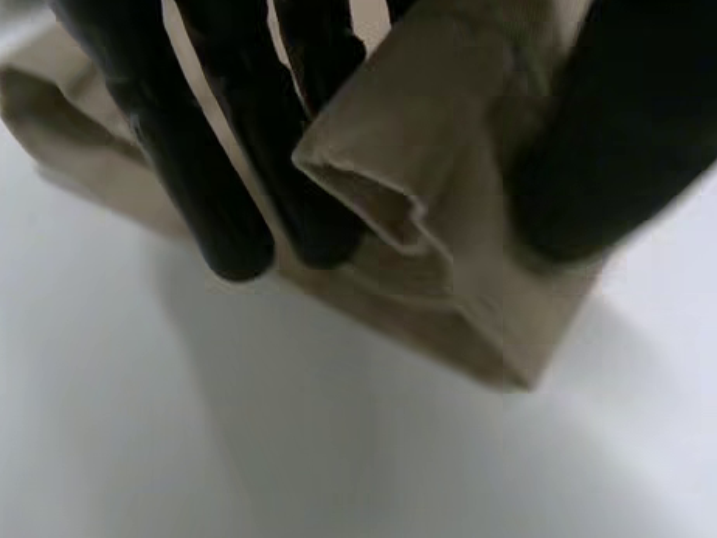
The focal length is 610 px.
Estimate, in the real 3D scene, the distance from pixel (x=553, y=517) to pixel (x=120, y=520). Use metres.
They're about 0.125 metres apart.
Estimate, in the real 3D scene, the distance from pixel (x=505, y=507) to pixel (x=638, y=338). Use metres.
They're about 0.073 metres apart.
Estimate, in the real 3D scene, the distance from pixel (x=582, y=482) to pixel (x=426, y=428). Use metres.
They're about 0.050 metres apart.
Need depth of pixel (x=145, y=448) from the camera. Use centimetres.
Depth: 18.7 centimetres.
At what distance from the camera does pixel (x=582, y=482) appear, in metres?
It's roughly 0.179 metres from the lens.
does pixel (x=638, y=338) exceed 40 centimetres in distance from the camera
no
